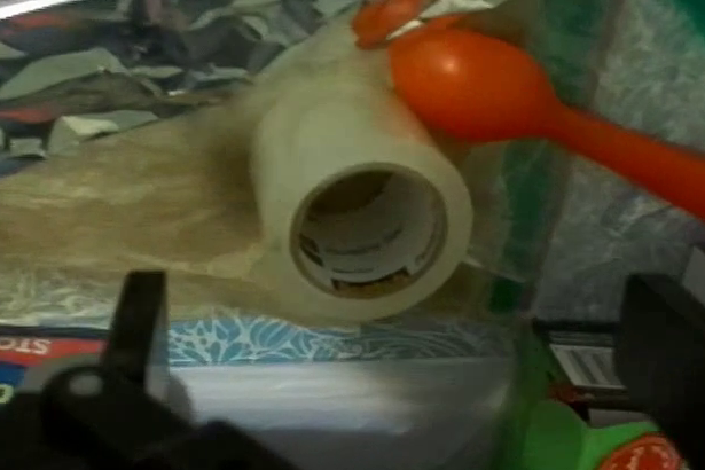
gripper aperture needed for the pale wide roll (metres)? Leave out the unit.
0.056
